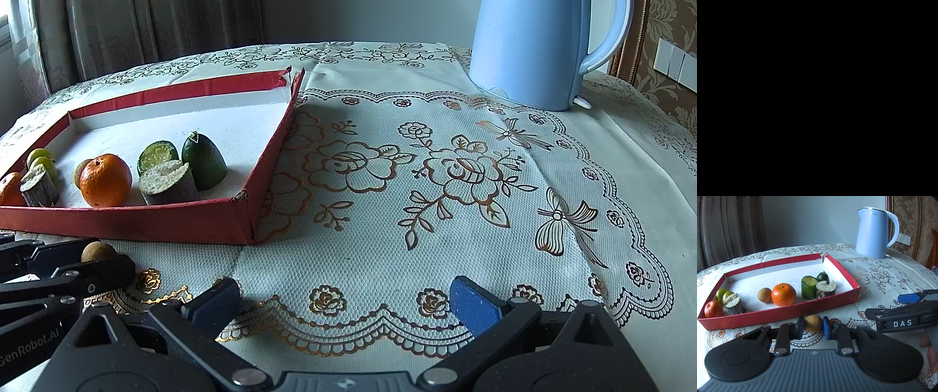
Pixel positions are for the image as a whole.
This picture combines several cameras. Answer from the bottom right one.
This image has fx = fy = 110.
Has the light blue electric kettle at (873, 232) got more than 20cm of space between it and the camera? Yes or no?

Yes

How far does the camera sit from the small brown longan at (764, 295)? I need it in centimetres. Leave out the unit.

18.9

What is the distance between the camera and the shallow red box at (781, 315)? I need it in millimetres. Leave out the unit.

159

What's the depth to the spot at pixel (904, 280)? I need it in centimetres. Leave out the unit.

28.0

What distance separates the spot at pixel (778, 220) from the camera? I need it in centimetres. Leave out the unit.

93.7

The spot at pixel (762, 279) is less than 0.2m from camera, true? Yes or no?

No

